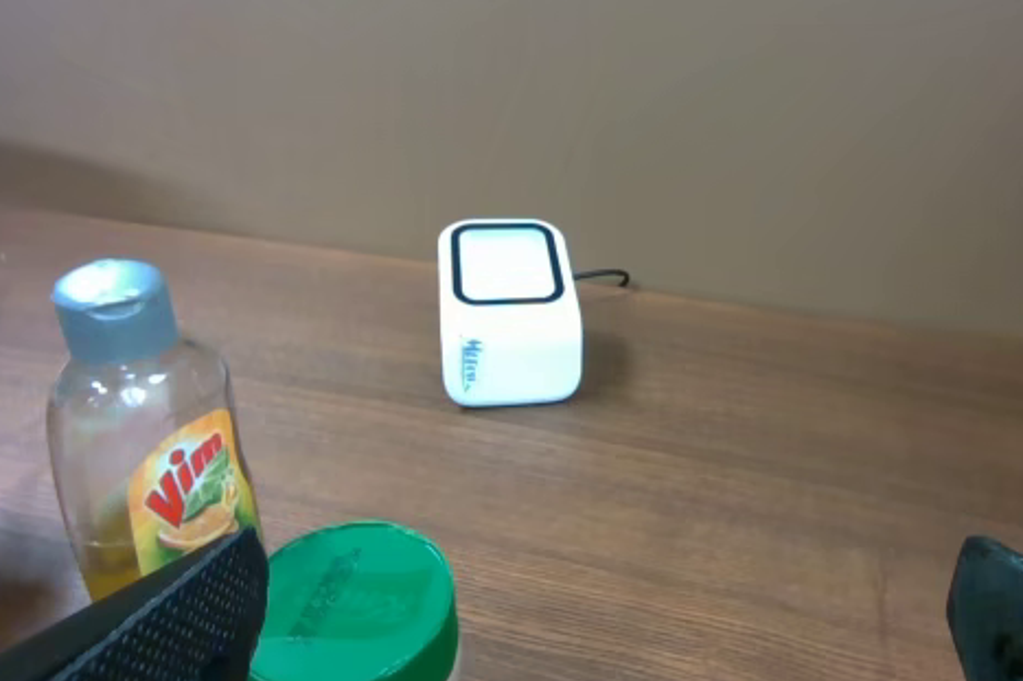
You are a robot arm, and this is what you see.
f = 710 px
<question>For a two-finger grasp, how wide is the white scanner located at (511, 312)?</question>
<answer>approx. 3.4 inches</answer>
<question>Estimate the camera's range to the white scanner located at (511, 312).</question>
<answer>approx. 17.6 inches</answer>
